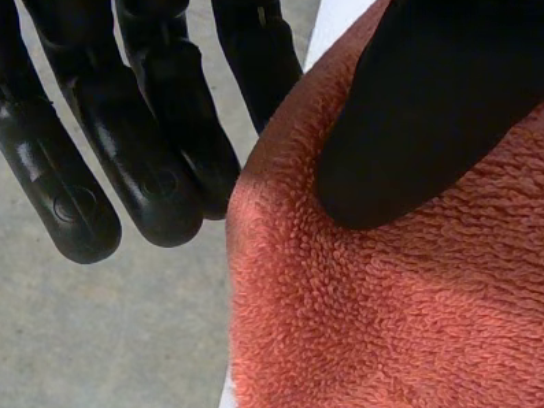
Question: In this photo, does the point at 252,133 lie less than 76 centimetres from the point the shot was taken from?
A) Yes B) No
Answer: A

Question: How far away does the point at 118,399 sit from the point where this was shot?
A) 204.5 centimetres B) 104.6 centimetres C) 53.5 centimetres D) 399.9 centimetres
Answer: C

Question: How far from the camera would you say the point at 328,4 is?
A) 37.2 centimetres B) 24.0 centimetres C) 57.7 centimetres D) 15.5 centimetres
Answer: C

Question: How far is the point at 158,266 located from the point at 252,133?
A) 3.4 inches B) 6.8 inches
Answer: B

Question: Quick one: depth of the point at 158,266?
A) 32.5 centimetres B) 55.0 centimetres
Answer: B

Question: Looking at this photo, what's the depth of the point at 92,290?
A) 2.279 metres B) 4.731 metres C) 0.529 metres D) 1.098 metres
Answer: C

